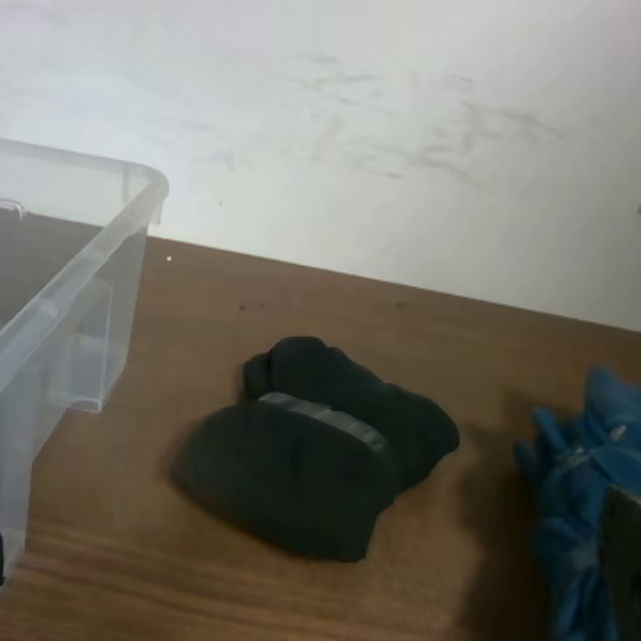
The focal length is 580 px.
Operator: Is the gripper going to be short of the black garment at <289, 469> even after moving 30cm in the direction it points?
Robot: Nope.
Operator: Looking at the image, is the blue garment at <638, 446> situated on the gripper's left or right?
Robot: Right.
Operator: Distance the end effector must still advance to draw level with the blue garment at <638, 446>?
Robot: 21.1cm.
Operator: sideways offset the black garment at <289, 469> vs gripper
Robot: 0.7cm to the right.
